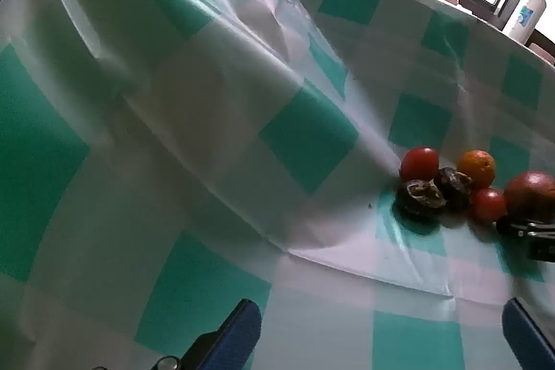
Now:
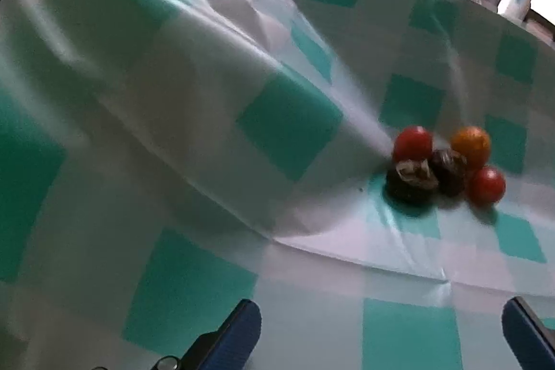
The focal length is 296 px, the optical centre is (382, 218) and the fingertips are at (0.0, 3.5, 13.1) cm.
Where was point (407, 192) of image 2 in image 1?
[415, 210]
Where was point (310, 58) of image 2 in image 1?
[326, 73]
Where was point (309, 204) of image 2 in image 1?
[322, 217]
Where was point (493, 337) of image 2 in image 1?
[496, 349]
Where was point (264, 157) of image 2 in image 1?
[282, 169]
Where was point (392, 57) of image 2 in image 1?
[402, 76]
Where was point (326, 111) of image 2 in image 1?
[341, 127]
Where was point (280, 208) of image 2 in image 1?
[295, 220]
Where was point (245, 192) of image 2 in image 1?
[263, 202]
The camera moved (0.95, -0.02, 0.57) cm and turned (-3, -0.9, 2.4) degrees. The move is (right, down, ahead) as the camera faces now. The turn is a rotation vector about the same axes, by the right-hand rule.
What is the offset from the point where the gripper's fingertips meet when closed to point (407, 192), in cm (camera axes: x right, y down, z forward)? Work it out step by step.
Same point in image 1: (415, 210)
Lens distortion: small
With the camera's turn undone = (415, 210) rotated by (3, 0.9, -2.4) degrees = (419, 193)
Parallax in x = 419 - 407 = 12 px
Pixels from centre = 419 - 382 = 37 px
Depth = (focal length × move right - pixels from centre × move ahead) / parallax = (296 × 0.95 - 37 × 0.57) / 12 = (281.2 - 21.09) / 12 = 260.11 / 12 = 21.7 cm
Right of the camera = (x - centre x) × depth / focal length = (407 - 382) × 21.7 / 296 = 1.8 cm
Down from the camera = (y - centre y) × depth / focal length = (192 - 218) × 21.7 / 296 = -1.9 cm
From the fingertips = (right, down, depth) - fingertips = (1.8, -1.9, 21.7) - (0.0, 3.5, 13.1) = (1.8, -5.4, 8.6) cm
Between the fingers? no
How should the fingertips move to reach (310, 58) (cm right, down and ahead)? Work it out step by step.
Same point in image 1: (326, 73)
Lens distortion: too large to triangulate
Depth by eye ≈ 20.2 cm
Right of the camera ≈ -5.7 cm
Down from the camera ≈ -12.5 cm
From the fingertips = (right, down, depth) - fingertips = (-5.7, -12.5, 20.2) - (0.0, 3.5, 13.1) = (-5.7, -16.0, 7.1) cm
Between the fingers? no
